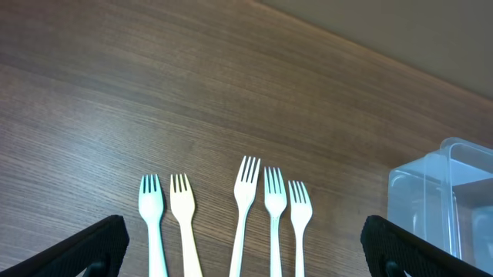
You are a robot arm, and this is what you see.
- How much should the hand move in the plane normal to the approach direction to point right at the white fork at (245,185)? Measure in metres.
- 0.001 m to the left, 0.114 m down
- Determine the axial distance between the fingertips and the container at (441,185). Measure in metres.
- approximately 0.147 m
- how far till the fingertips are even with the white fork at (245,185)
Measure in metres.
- approximately 0.182 m
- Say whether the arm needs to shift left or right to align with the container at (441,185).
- right
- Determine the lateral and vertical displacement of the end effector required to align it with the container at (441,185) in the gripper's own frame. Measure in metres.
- 0.210 m to the right, 0.090 m down
